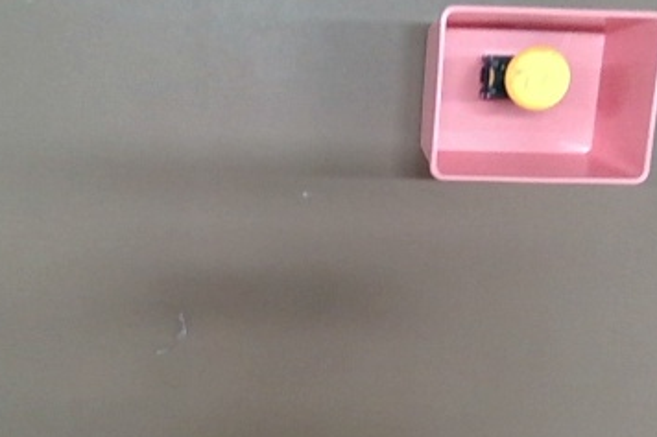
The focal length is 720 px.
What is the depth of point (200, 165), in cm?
52.8
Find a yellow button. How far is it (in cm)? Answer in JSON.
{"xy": [534, 80], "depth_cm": 43.5}
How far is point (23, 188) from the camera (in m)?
0.528
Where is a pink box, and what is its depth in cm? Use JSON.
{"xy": [597, 137], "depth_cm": 52.3}
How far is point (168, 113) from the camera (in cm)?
51.9
